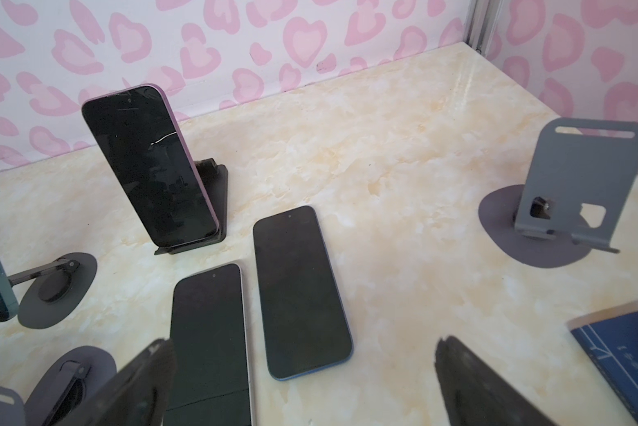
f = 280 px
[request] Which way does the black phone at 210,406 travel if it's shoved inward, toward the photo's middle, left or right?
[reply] right
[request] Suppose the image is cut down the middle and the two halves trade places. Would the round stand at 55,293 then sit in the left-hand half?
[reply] no
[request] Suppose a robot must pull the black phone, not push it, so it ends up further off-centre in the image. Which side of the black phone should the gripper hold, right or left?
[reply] left
